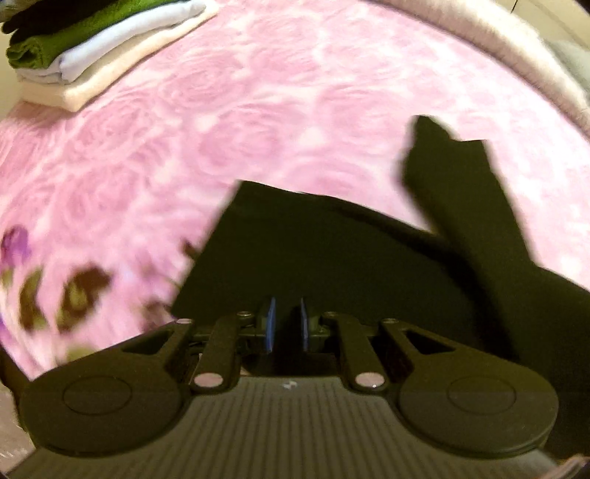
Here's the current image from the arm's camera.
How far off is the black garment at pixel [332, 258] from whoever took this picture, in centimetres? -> 18.9cm
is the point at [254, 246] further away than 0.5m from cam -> No
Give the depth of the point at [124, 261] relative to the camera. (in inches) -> 7.1in
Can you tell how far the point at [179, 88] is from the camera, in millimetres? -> 273mm
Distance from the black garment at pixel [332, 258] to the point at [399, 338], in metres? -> 0.111m
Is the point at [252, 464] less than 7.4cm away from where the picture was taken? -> Yes
